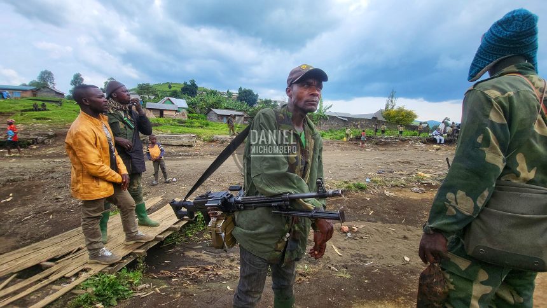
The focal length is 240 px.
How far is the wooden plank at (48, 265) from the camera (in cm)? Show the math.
Edge pixels: (40, 265), (56, 264)
Real span ≈ 22.0 cm
Apparent span = √((56 − 40)² + (265 − 264)²) = 16 px
Distance = focal length × real span / apparent span = 240 × 22.0 / 16 = 330.0 cm
